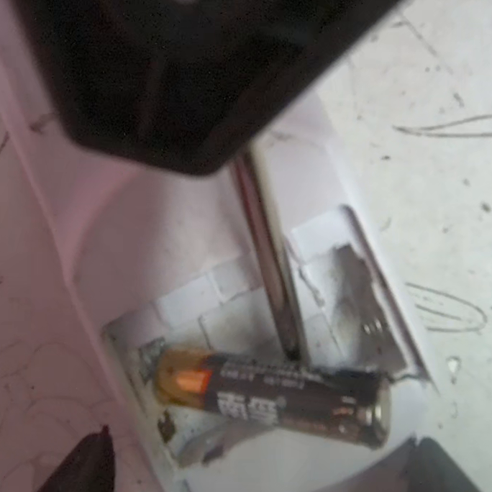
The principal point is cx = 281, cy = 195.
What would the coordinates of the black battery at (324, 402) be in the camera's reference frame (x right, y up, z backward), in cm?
(1.1, -3.2, -7.8)

